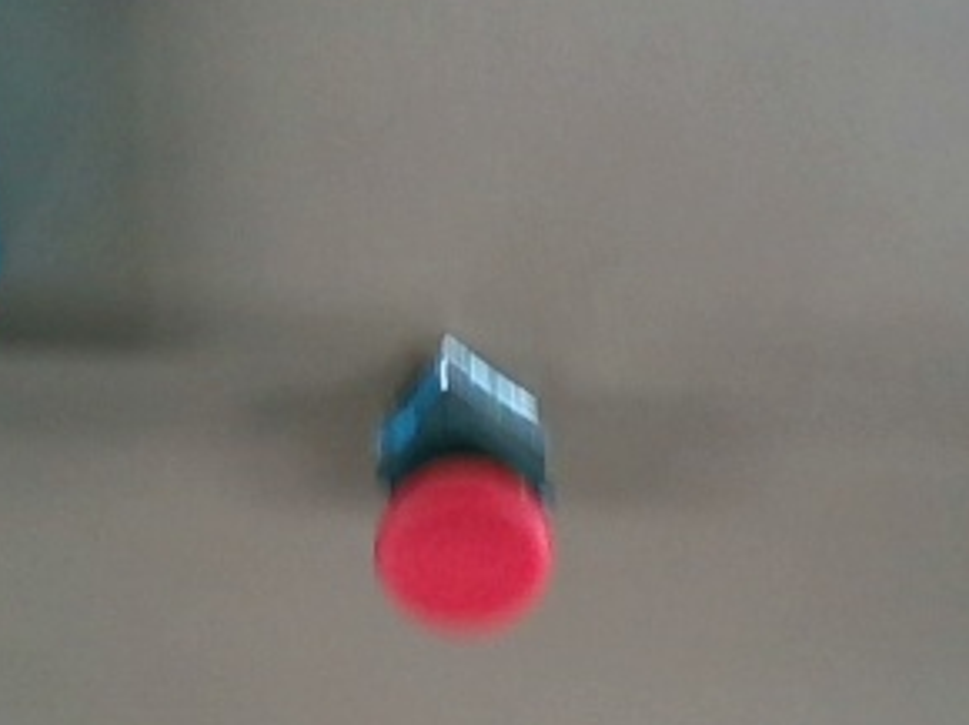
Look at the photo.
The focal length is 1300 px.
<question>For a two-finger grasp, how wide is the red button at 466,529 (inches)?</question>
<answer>Around 1.5 inches, I'd say.</answer>
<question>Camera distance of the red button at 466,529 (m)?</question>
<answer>Close to 0.276 meters.</answer>
